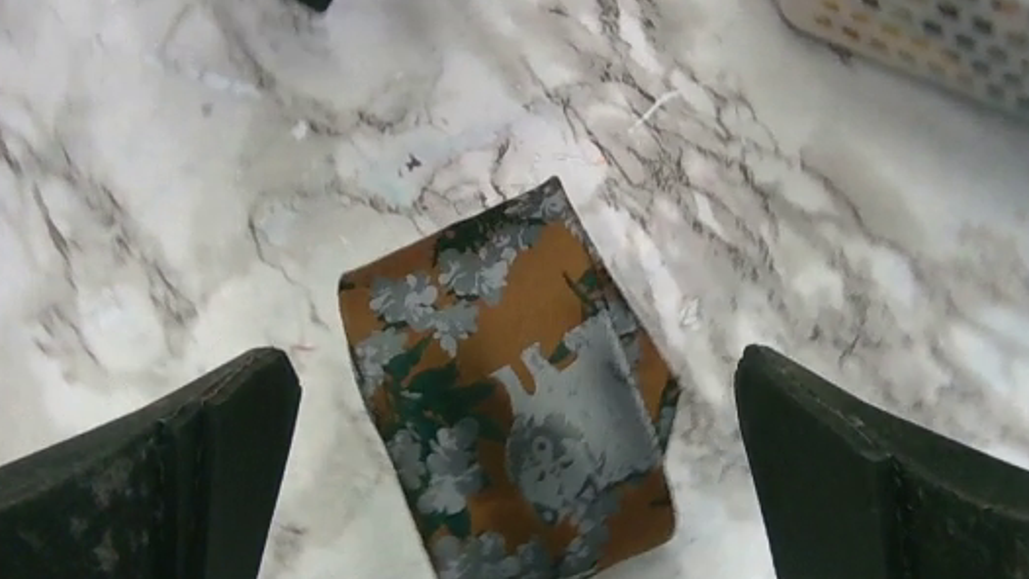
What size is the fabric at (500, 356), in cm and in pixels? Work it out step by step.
Physical span ≈ 10.2 cm
Edges: (444, 231), (597, 572)
Span in pixels = √((597 − 444)² + (572 − 231)²) = 374 px
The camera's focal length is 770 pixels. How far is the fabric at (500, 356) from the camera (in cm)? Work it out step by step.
Depth = focal length × physical span ÷ span in pixels = 770 × 10.2 ÷ 374 = 21.0 cm
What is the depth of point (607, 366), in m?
0.197
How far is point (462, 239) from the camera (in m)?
0.217
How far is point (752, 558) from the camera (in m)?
0.239
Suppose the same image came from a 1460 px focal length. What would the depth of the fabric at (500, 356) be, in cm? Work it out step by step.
Depth = focal length × physical span ÷ span in pixels = 1460 × 10.2 ÷ 374 = 39.8 cm
